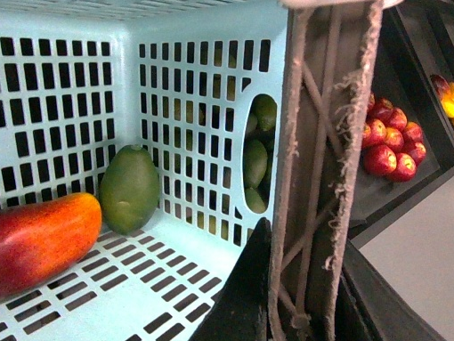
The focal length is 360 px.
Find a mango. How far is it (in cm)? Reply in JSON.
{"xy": [26, 241], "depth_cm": 25.9}
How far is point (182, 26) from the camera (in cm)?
29.8
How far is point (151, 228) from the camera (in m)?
0.359
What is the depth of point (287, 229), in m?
0.068
